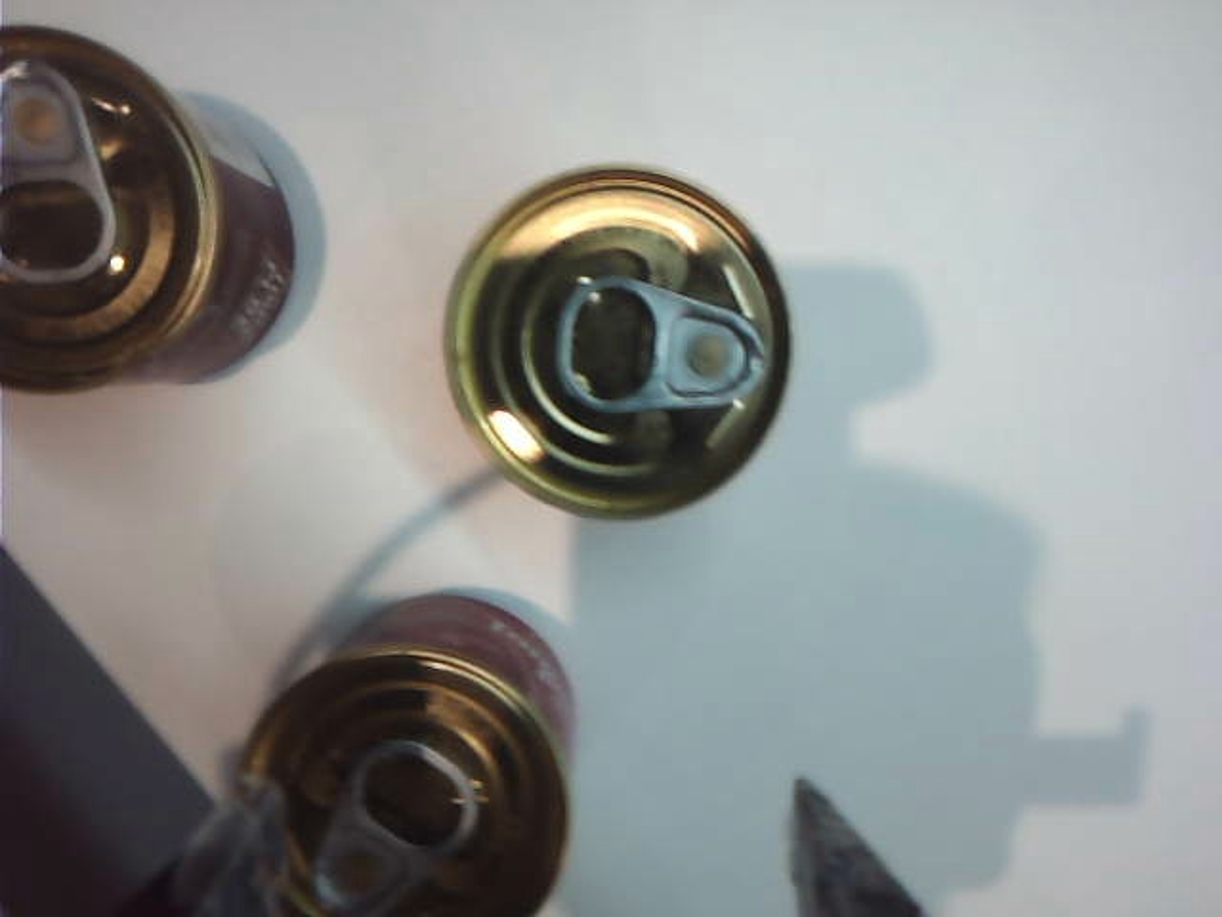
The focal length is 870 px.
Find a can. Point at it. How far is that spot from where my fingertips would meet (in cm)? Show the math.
Where the fingertips would meet: at (540, 794), depth: about 9.6 cm
Can: at (146, 230), depth: about 13.4 cm
Forward = object depth - fingertip depth = 13.4 - 9.6 = 3.8 cm
Right of the fingertips: about -6.4 cm
Down from the fingertips: about -7.2 cm
Straight-line distance = sqrt(forward^2 + right^2 + down^2) = sqrt(3.8^2 + (-6.4)^2 + (-7.2)^2) = 10.4 cm
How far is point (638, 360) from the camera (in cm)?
13.7
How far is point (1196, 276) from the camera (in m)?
0.174
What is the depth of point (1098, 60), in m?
0.170
